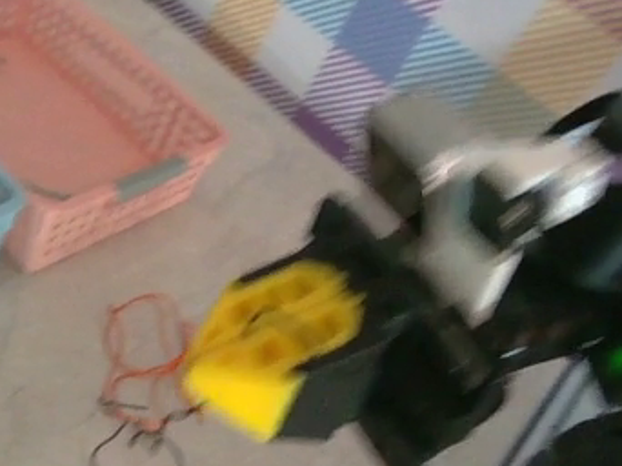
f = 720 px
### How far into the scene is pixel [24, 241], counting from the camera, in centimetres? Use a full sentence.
Relative to the camera, pixel [24, 241] sits at a depth of 50.6 cm.

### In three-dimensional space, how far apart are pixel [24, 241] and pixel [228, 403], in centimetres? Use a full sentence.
The estimated distance from pixel [228, 403] to pixel [24, 241] is 32.5 cm.

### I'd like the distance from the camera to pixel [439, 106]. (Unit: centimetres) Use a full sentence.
Seen from the camera, pixel [439, 106] lies at a depth of 24.8 cm.

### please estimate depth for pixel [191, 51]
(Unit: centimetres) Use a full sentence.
The camera is separated from pixel [191, 51] by 87.1 cm.

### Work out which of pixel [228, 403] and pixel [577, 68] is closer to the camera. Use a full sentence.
Between pixel [228, 403] and pixel [577, 68], the one closer to the camera is pixel [228, 403].

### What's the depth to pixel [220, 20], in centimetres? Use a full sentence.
In camera coordinates, pixel [220, 20] has a depth of 95.5 cm.

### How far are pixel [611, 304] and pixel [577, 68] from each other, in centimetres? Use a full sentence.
The direct distance between pixel [611, 304] and pixel [577, 68] works out to 47.1 cm.

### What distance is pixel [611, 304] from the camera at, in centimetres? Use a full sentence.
The distance between the camera and pixel [611, 304] comes out to 33.5 cm.

